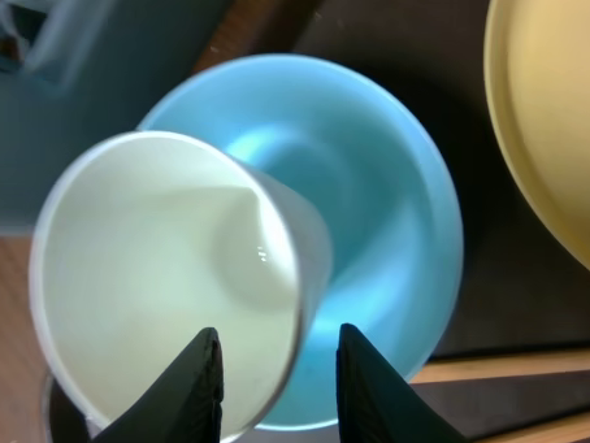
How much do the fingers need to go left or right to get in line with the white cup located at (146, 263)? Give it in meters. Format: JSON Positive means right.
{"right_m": -0.040}
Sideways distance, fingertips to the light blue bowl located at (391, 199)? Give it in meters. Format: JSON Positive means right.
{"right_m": 0.045}
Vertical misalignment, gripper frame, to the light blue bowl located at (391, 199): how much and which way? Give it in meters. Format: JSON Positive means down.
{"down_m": -0.009}
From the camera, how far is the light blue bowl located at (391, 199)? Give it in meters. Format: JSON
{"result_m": 0.158}
